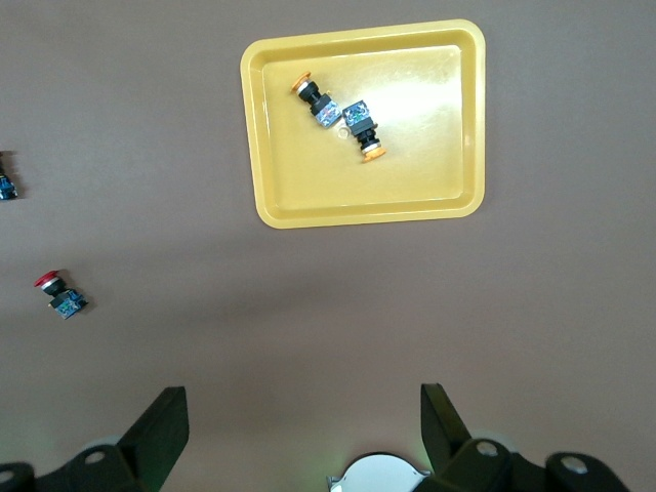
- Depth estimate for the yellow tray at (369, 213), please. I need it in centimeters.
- 58.6 cm.
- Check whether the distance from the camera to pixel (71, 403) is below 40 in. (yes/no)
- yes
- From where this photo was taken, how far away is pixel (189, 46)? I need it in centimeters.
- That's 57.0 cm.
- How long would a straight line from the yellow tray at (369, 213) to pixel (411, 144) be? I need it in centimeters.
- approx 11.9 cm
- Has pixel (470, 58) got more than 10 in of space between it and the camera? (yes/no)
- yes
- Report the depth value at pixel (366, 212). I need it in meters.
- Somewhere near 0.589 m.
